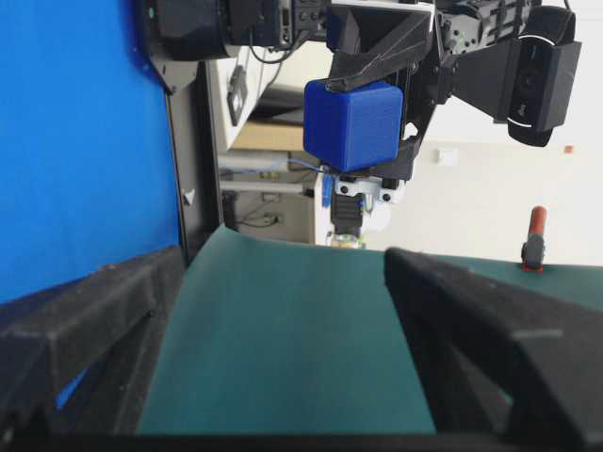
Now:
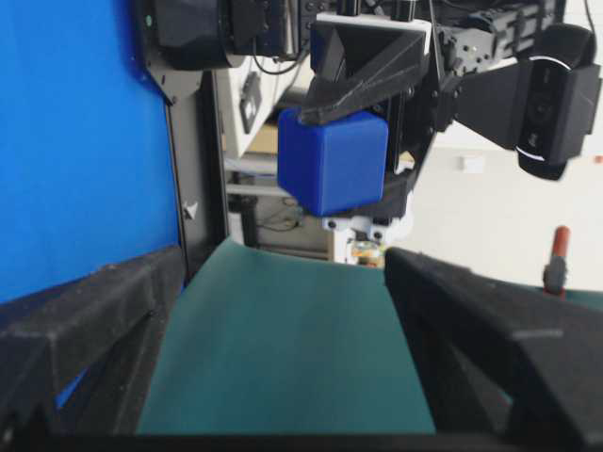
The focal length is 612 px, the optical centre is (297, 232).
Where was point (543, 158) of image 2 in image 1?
[531, 126]
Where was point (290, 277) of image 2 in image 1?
[284, 260]
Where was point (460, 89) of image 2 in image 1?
[457, 66]
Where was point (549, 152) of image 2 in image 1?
[537, 120]
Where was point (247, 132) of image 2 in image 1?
[234, 124]
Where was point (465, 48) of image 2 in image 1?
[456, 32]
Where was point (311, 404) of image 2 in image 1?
[312, 375]
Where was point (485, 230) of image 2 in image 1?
[461, 221]
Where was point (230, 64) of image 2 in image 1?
[228, 54]
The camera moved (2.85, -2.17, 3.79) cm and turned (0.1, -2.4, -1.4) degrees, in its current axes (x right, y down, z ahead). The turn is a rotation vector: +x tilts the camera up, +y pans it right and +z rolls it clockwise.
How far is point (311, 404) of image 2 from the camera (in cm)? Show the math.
Same point in image 1: (312, 375)
Lens distortion: small
Without the rotation = (312, 375) rotated by (-0.1, 2.4, 1.4) degrees = (334, 377)
Shift in y = 377 - 404 = -27 px
Pixels from centre = 377 - 232 = 145 px
Depth = (focal length * move down - pixels from centre * move ahead) / shift = (612 * (-2.17) - 145 * 3.79) / (-27) = (-1328.04 - 549.55) / (-27) = -1877.59 / (-27) = 69.5 cm
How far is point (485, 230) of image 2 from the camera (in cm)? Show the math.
Same point in image 1: (461, 221)
Lens distortion: small
Without the rotation = (461, 221) rotated by (-0.1, 2.4, 1.4) degrees = (489, 226)
Shift in x = 489 - 485 = 4 px, too small to triangulate
Estimated depth: about 326.0 cm
